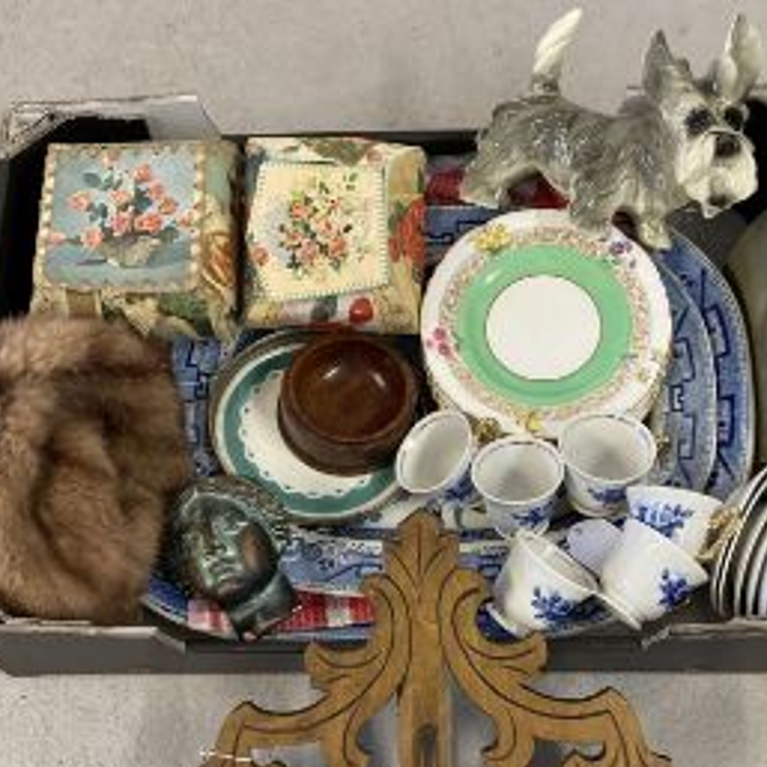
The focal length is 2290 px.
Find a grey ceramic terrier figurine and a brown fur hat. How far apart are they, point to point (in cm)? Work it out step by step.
Grey ceramic terrier figurine: at (631, 138), depth ≈ 141.4 cm
Brown fur hat: at (64, 464), depth ≈ 137.7 cm
Gap across the image ≈ 39.9 cm
Depth gap = 141.4 - 137.7 = 3.7 cm
Straight-line distance = √(gap across the image² + depth gap²) = √(39.9² + 3.7²) = 40.1 cm
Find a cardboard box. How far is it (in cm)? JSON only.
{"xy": [672, 643], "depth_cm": 146.4}
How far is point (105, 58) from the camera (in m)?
1.702
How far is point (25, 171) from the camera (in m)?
1.545
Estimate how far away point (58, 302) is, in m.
1.474
